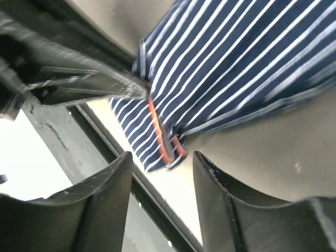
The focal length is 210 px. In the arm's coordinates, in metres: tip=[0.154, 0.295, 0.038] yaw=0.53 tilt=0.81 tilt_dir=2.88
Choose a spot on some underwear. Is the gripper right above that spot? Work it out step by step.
Underwear: at (236, 63)
Spot straight below the gripper: (163, 155)
Error right in the picture ≈ 0.042 m
Error up in the picture ≈ 0.065 m
Picture right, in the arm's axes = (cos(yaw), sin(yaw)) = (cos(0.53), sin(0.53)) = (0.863, 0.506)
Picture up, in the arm's axes = (-sin(yaw), cos(yaw)) = (-0.506, 0.863)
Move = error right × picture right + error up × picture up = 0.042 × (0.863, 0.506) + 0.065 × (-0.506, 0.863) = (0.003, 0.077) m
Target = tip + move = (0.154, 0.295) + (0.003, 0.077) = (0.157, 0.372) m
Distance to move = √(0.003² + 0.077²) = 0.077 m
Lined up (within 0.02 m)? 0.077 ≥ 0.02, so no
